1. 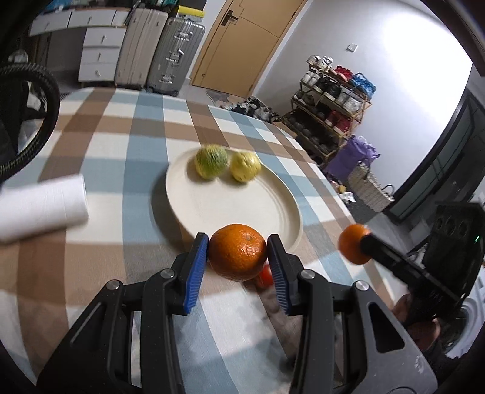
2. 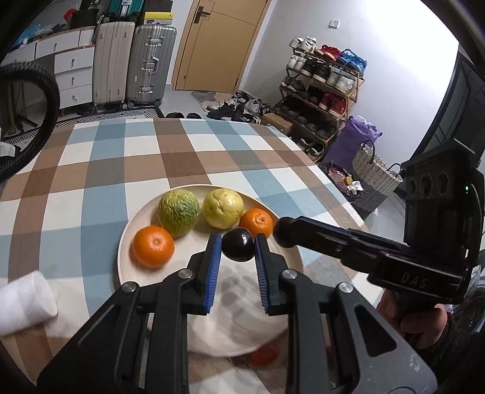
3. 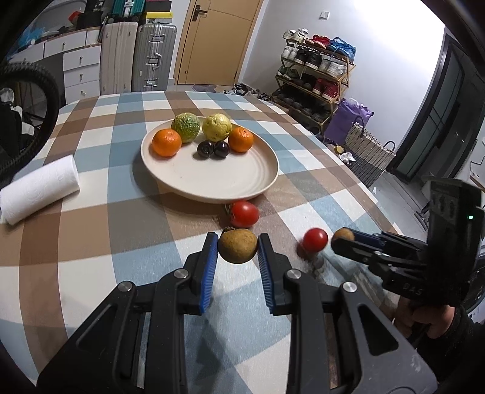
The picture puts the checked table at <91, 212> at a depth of 15.5 cm.
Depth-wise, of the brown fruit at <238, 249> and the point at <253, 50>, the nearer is the brown fruit at <238, 249>.
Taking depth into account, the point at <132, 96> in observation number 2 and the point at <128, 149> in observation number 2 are 133.8 cm apart.
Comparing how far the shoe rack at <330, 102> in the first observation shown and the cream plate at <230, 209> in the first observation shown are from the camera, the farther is the shoe rack.
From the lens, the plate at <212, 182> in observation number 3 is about 23.6 cm away.
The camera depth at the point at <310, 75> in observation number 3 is 137.4 cm.
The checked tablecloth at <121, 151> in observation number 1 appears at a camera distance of 22.9 cm.
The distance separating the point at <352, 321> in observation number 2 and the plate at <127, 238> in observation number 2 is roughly 18.5 cm.
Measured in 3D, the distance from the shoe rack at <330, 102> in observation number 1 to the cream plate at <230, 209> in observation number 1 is 169.1 cm.
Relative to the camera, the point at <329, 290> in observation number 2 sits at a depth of 6.8 cm.
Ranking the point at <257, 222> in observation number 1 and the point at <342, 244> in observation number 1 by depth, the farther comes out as the point at <257, 222> in observation number 1.
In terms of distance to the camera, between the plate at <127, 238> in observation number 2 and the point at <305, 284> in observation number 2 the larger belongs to the plate at <127, 238> in observation number 2.
